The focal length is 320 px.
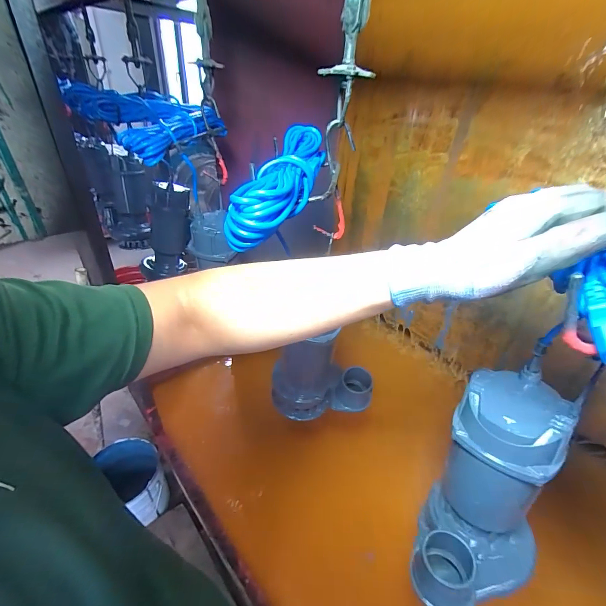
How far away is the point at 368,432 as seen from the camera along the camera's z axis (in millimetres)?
1317

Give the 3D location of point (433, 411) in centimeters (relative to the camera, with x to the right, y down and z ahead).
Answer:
(54.8, 46.0, 134.4)

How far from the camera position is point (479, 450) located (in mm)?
429

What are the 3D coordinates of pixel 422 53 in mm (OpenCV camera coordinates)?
(372, -771, 1035)

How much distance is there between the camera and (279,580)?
99.7 cm

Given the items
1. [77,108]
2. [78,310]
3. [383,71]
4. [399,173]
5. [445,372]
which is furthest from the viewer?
[445,372]

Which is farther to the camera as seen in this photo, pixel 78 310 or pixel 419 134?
pixel 419 134

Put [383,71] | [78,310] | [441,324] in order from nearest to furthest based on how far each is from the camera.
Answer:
[78,310], [383,71], [441,324]

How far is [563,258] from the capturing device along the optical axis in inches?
9.02

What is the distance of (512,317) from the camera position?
114.8 cm

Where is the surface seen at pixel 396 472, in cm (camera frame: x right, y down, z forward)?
(34.2, 62.8, 116.5)

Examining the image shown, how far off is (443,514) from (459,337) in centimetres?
91.5

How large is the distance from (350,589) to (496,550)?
67.3 centimetres

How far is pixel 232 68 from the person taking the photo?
1161 mm

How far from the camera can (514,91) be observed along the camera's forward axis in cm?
97.9

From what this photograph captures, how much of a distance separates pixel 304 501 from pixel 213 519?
34.2 cm

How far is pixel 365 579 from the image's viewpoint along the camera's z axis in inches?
38.15

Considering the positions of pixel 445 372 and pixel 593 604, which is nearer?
pixel 593 604

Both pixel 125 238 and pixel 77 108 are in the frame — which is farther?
pixel 125 238

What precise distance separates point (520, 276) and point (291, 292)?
208 millimetres

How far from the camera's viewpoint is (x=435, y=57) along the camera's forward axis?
103.2cm

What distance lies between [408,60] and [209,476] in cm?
158.9

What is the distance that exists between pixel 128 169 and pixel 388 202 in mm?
1093
